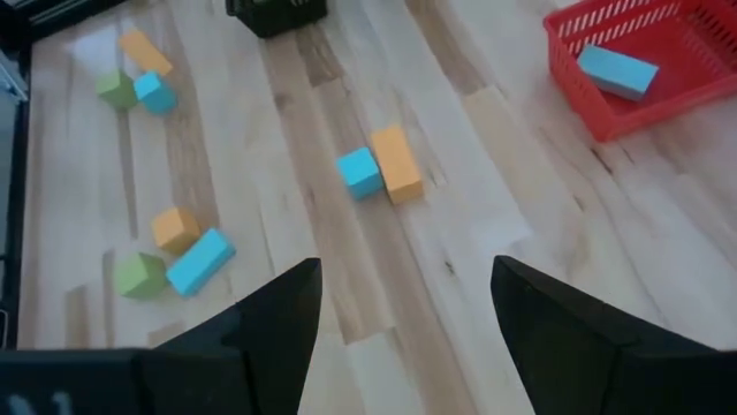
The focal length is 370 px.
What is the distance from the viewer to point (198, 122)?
1.378 feet

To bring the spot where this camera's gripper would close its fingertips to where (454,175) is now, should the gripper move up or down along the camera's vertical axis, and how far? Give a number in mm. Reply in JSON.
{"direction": "up", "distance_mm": 50}

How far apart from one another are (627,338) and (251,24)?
1.493 feet

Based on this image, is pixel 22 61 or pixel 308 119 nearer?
pixel 308 119

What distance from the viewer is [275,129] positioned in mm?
394

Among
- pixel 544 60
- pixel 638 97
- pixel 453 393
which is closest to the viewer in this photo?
pixel 453 393

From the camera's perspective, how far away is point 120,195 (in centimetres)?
40.6

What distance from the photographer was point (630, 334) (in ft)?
0.200

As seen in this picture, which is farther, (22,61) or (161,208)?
(22,61)

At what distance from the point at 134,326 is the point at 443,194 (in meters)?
0.313

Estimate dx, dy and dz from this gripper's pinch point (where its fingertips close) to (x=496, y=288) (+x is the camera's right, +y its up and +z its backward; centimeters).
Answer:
(2.3, -0.3, 0.6)

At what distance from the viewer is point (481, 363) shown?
0.278 metres

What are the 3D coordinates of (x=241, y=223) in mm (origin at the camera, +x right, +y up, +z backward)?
(-130, -11, -363)

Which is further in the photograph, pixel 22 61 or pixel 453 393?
pixel 22 61

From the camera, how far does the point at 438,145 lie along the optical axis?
13.72 inches

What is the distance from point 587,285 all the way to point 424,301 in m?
0.125

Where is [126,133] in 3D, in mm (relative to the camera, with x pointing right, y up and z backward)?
(-295, 93, -438)

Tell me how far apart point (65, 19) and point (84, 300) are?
43.0cm

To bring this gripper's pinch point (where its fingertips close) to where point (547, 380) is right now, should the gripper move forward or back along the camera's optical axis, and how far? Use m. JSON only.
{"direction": "back", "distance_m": 0.031}

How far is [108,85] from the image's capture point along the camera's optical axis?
0.427 metres

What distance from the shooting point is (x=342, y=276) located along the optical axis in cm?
32.3

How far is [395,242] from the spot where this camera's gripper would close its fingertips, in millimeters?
215

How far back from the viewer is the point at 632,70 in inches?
12.41

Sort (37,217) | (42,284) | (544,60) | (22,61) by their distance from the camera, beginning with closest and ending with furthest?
(544,60), (42,284), (37,217), (22,61)

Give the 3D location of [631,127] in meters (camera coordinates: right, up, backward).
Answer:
(0.206, 0.067, -0.295)

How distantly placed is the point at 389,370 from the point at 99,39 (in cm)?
58.2

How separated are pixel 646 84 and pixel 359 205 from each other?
26.4cm
